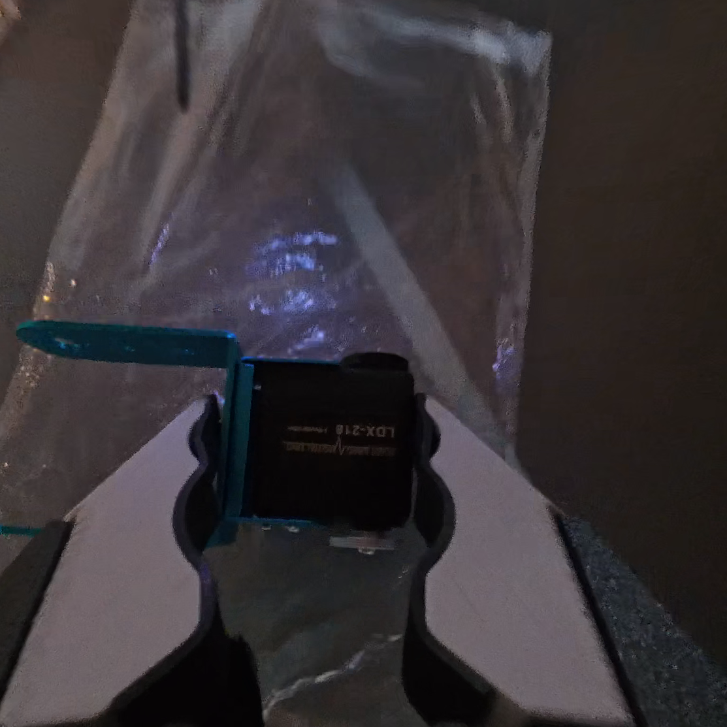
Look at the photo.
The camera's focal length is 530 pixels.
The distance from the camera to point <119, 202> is 21.1cm.
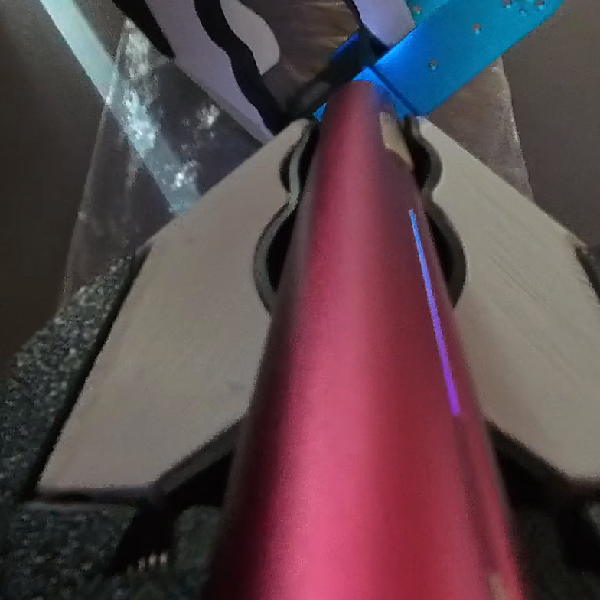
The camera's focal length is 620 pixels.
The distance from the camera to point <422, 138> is 11.8cm.
